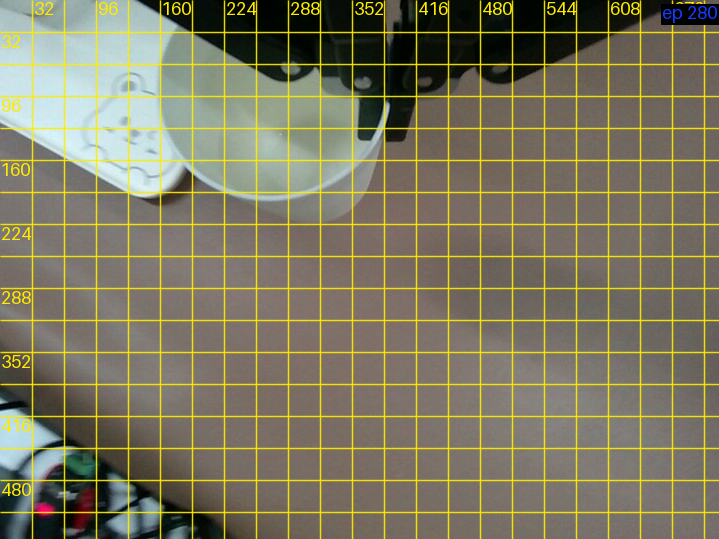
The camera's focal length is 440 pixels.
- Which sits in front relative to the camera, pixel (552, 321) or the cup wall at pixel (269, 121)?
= cup wall at pixel (269, 121)
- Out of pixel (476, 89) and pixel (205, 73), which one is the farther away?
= pixel (476, 89)
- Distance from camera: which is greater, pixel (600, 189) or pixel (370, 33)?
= pixel (600, 189)
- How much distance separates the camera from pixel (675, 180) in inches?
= 13.8
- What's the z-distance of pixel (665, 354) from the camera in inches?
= 13.2
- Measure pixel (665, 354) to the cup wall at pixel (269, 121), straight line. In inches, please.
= 13.3
